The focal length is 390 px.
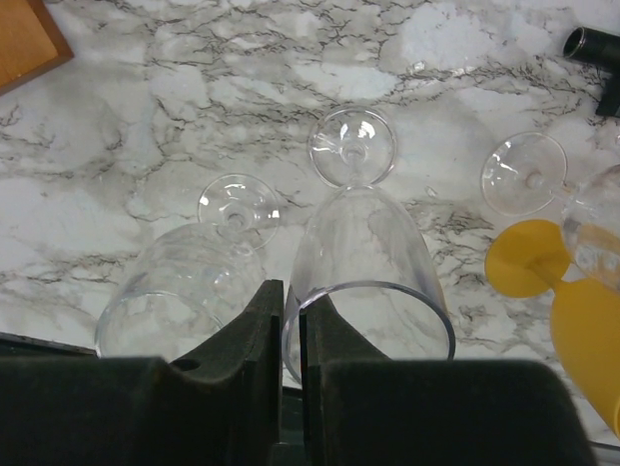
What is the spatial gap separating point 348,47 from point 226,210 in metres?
0.157

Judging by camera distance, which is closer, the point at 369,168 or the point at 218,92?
the point at 218,92

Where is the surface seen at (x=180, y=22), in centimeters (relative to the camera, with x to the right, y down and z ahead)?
(-9.2, -14.9, 27.6)

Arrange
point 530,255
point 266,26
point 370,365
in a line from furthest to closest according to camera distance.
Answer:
point 530,255, point 266,26, point 370,365

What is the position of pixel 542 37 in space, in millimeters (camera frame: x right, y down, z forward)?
(167, -140, 279)

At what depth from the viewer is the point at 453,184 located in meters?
0.318

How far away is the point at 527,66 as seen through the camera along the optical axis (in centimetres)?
28.6

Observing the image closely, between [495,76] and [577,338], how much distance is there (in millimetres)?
189

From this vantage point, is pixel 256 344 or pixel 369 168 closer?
pixel 256 344

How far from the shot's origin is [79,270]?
348mm

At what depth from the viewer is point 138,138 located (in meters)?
0.306

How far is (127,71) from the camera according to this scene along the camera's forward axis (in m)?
0.288

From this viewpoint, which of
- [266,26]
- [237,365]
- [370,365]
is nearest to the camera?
[370,365]

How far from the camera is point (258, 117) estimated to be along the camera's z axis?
0.300 m

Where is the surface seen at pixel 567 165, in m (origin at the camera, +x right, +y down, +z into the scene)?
(0.207, -0.054, 0.311)

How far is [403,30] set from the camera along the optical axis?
0.911 feet

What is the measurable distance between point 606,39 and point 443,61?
105 mm

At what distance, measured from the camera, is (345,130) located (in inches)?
11.94

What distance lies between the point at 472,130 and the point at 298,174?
0.460 ft

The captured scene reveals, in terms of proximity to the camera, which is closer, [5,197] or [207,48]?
[207,48]

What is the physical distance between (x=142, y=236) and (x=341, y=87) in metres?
0.206

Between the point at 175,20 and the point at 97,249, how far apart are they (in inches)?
7.81

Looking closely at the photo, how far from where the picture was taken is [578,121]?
0.982ft
